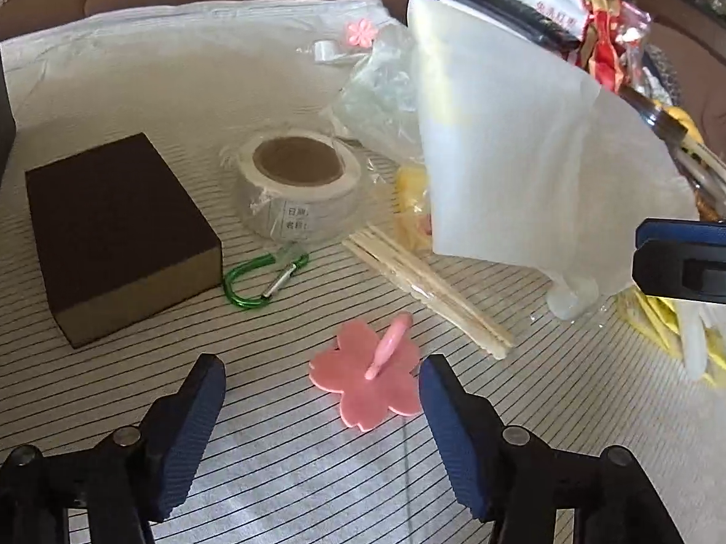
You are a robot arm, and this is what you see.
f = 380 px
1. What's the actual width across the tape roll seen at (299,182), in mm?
Maybe 59 millimetres.
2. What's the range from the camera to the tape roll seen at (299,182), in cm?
That's 17.1 centimetres.
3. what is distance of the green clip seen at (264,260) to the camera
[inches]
6.6 inches.
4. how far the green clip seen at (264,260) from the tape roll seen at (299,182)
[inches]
approx 1.5 inches
